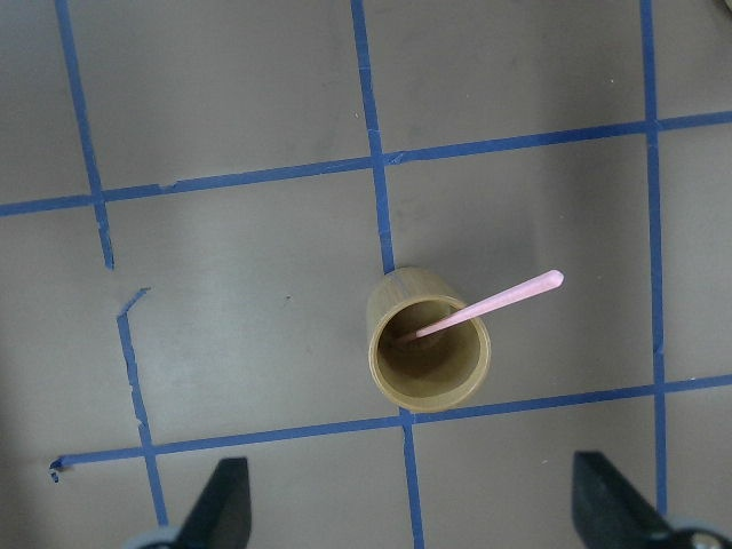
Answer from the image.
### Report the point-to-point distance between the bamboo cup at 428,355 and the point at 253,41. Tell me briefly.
Approximately 30.2 centimetres.

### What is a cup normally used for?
It is normally used for holding drinks.

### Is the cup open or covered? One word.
Open

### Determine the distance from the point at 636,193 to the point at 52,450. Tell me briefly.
Looks like 58.7 centimetres.

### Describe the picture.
A tan cup holding a pink stick sits on a grey surface marked with a grid of blue tape, with dark gripper tips at the bottom edge.

